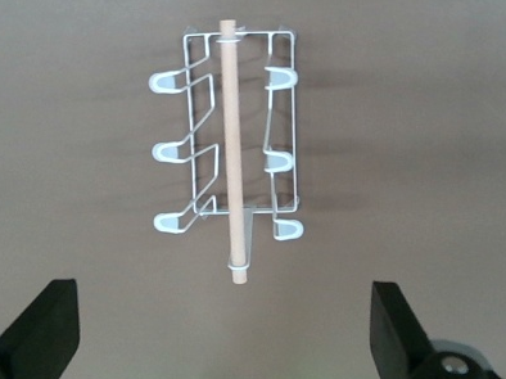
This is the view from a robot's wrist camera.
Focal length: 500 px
Figure out if the end effector must move up or down in its own image frame to point at the wooden rod.
Options: down | up
up
What forward distance along the approach axis separates the fingertips from the wooden rod?
Options: 13.7 cm | 58.1 cm | 28.2 cm
28.2 cm
